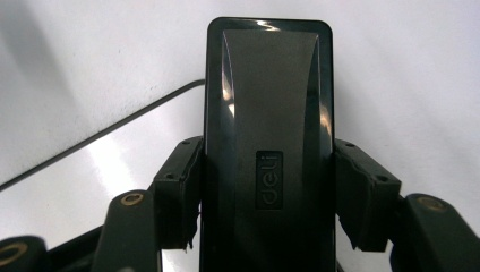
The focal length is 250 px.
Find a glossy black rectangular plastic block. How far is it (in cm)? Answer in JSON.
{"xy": [268, 181], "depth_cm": 7.8}
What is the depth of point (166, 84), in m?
0.14
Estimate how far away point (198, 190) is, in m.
0.08
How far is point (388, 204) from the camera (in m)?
0.06
